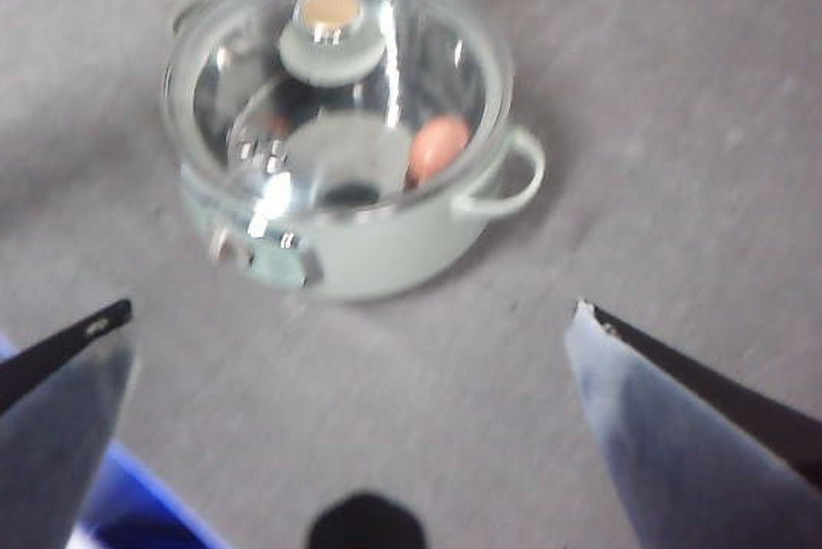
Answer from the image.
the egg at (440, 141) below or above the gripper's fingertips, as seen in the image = above
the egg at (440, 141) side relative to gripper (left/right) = right
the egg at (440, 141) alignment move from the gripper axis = right 0.063 metres, down 0.080 metres
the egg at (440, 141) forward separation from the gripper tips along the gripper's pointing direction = 0.363 metres
